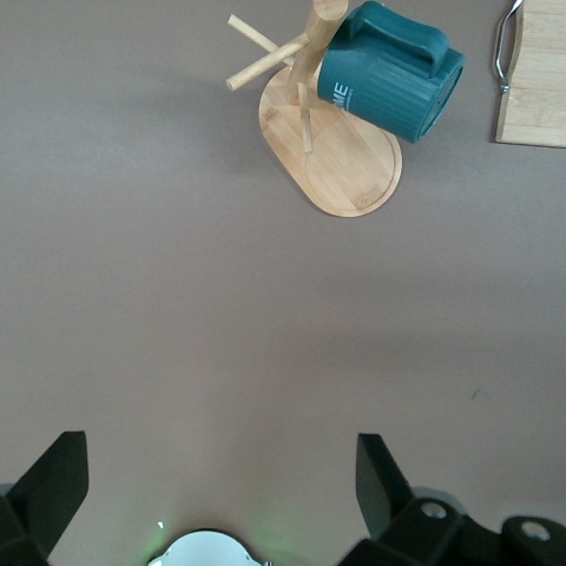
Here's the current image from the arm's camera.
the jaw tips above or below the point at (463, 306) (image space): below
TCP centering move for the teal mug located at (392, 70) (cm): 12 right and 22 up
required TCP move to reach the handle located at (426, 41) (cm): 14 right, 23 up and 19 forward
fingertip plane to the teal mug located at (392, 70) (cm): 21
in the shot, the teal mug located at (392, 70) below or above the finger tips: above
